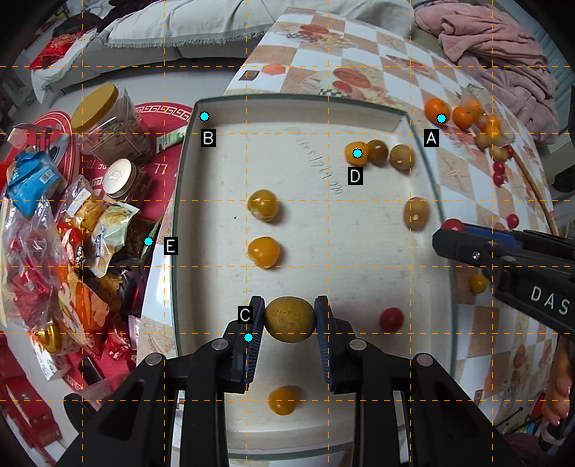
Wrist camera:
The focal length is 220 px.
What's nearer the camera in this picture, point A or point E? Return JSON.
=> {"value": "point A"}
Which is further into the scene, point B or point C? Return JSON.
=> {"value": "point B"}
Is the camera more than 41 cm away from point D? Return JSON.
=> {"value": false}
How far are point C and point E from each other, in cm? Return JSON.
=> {"value_cm": 31.1}
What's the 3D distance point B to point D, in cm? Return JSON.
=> {"value_cm": 14.4}
